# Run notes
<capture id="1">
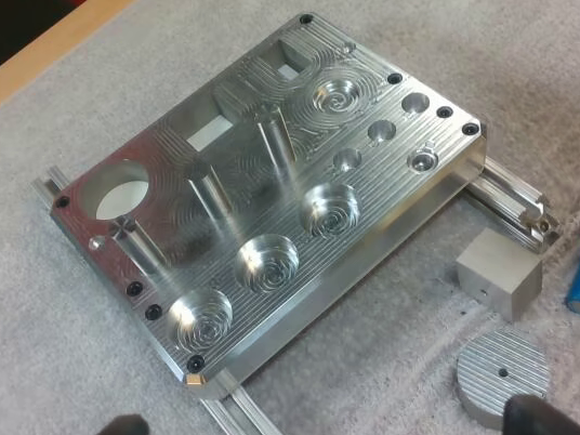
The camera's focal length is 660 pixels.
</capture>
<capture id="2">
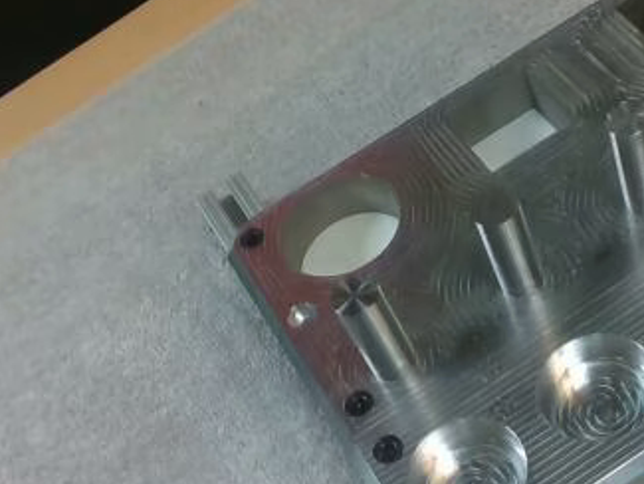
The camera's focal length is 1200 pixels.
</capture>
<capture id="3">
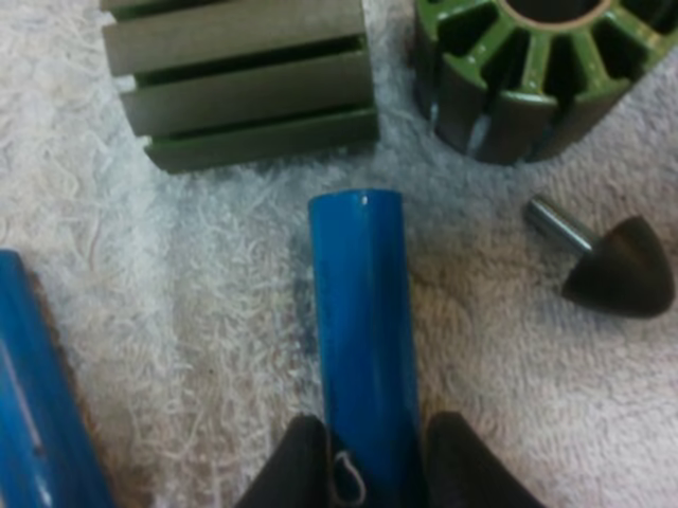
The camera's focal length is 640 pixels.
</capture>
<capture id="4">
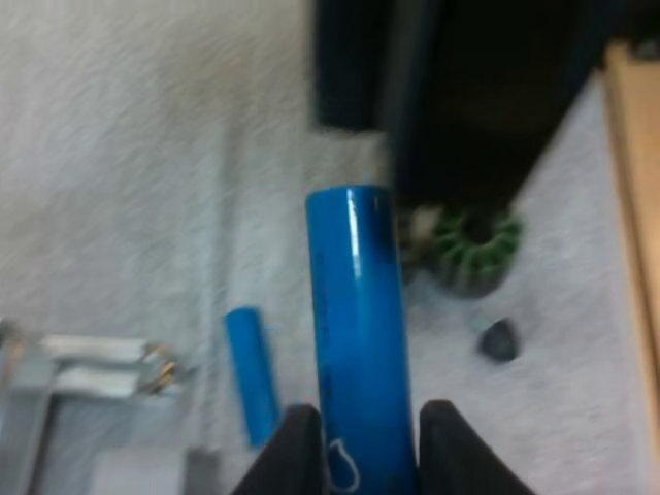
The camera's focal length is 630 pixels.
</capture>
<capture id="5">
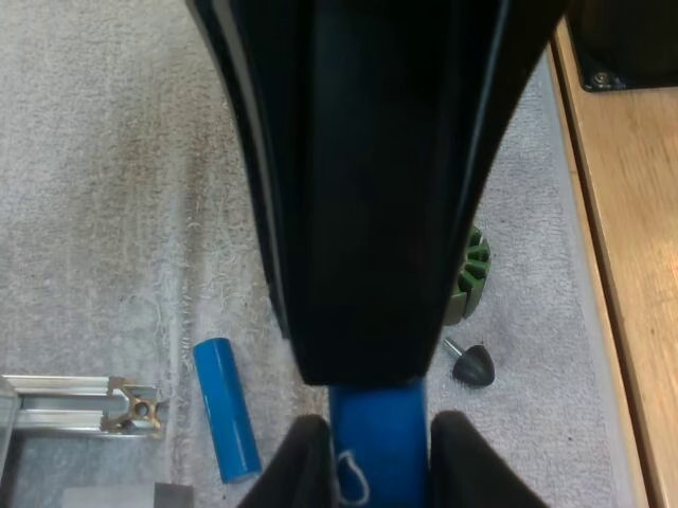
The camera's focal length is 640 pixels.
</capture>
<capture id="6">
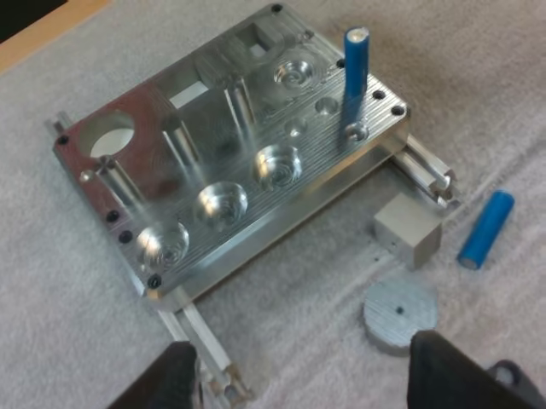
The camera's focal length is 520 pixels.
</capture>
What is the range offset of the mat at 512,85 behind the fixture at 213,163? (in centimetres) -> 6.5 centimetres
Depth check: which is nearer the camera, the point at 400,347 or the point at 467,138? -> the point at 400,347
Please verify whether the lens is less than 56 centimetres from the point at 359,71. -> yes
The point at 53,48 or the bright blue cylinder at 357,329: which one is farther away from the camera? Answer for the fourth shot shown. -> the point at 53,48
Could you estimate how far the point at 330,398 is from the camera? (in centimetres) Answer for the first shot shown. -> 40.2 centimetres
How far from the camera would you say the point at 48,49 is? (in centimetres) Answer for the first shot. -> 64.8 centimetres
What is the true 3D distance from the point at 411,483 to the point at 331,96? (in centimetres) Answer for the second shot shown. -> 25.8 centimetres
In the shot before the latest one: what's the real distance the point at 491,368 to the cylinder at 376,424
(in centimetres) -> 21.2 centimetres
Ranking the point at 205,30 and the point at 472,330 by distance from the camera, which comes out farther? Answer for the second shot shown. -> the point at 205,30
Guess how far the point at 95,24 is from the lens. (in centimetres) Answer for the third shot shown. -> 14.0 centimetres
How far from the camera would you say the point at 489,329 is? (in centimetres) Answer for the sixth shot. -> 37.2 centimetres
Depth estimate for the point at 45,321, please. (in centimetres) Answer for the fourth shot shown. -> 32.9 centimetres
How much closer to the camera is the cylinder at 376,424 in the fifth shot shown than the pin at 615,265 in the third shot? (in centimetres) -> 2.1 centimetres
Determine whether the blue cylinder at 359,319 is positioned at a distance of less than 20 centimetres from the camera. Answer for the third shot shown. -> yes
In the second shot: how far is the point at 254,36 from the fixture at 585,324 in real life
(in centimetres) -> 30.3 centimetres
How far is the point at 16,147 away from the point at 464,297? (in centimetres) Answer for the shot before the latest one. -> 27.2 centimetres
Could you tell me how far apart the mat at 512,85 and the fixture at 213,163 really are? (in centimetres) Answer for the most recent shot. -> 27.9 centimetres
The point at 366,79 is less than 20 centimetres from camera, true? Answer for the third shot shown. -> yes
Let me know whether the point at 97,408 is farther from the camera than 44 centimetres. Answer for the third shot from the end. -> no
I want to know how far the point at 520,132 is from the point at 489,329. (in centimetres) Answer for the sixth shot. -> 17.8 centimetres
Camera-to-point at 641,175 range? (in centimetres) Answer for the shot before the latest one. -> 34.1 centimetres
